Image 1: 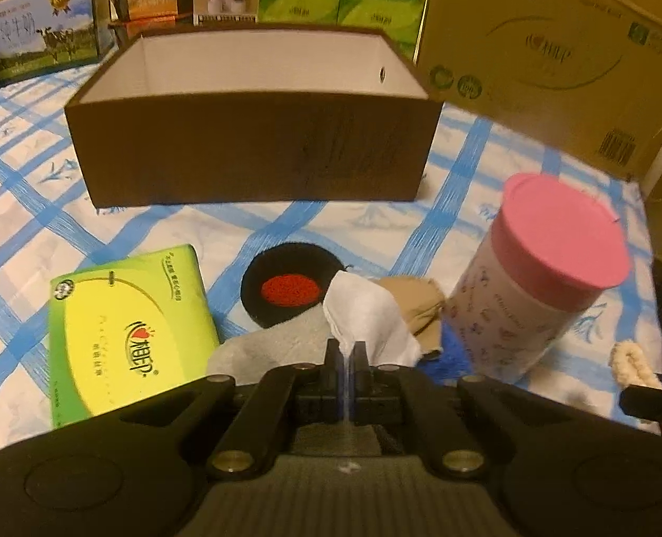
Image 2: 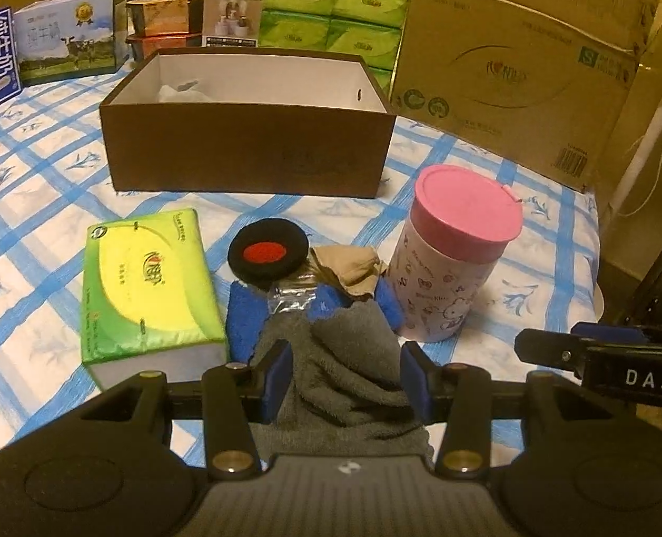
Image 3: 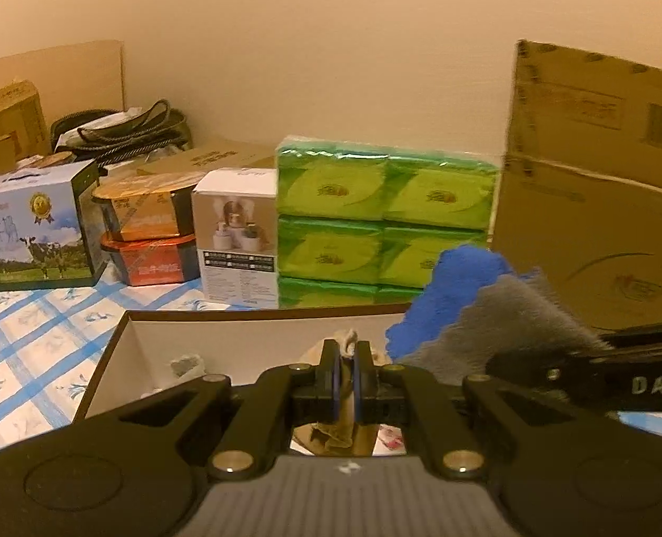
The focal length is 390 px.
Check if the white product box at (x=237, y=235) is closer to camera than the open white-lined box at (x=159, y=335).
No
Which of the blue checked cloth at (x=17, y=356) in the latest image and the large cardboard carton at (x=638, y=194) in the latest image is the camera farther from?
The blue checked cloth
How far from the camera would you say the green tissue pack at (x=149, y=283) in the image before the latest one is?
About 25.1 centimetres
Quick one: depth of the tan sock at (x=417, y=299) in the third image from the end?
About 24.1 centimetres
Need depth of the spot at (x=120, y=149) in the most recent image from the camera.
About 104.8 centimetres
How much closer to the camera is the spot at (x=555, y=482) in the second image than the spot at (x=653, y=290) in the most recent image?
29.6 centimetres
